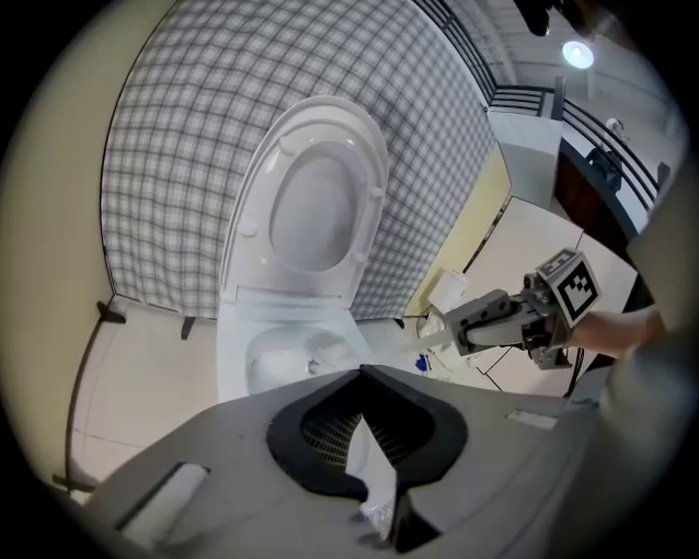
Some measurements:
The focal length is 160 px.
Input: Locate a toilet and estimate the distance from the camera (cm).
Output: column 310, row 207, 41 centimetres
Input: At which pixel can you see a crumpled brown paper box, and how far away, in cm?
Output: no crumpled brown paper box in view
